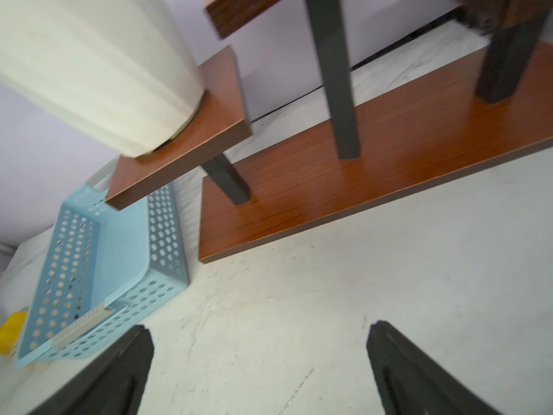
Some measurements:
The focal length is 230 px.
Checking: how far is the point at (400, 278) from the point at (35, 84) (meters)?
roughly 0.32 meters
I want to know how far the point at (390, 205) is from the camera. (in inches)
Looks like 11 inches.
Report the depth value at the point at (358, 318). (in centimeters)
Somewhere near 23 centimeters.
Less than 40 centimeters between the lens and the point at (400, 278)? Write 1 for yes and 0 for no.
1
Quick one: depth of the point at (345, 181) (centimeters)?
Maybe 29 centimeters.
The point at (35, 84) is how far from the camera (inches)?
I'd estimate 5 inches.
